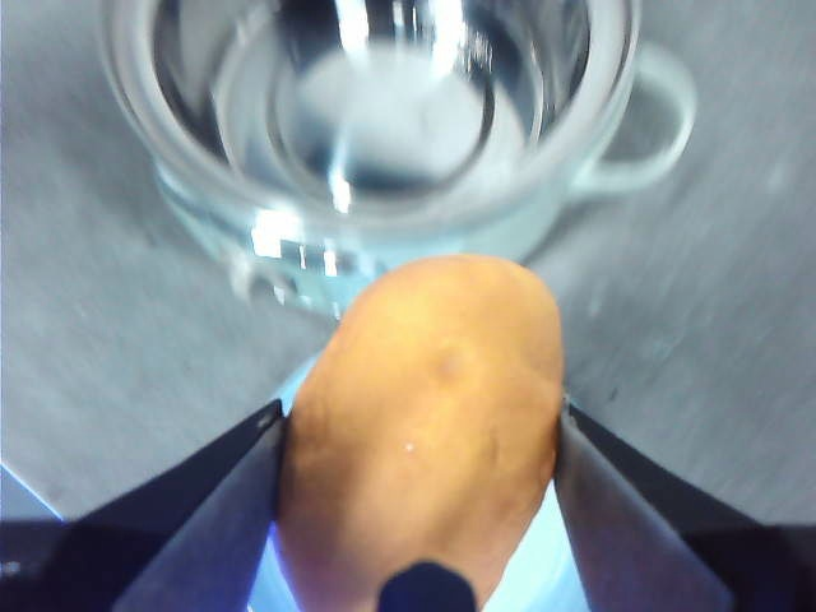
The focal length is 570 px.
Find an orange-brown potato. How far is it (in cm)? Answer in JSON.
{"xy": [421, 455], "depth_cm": 9.8}
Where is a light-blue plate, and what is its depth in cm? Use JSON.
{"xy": [539, 580], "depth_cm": 31.6}
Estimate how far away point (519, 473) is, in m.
0.11
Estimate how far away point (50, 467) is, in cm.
33.0
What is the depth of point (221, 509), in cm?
9.7
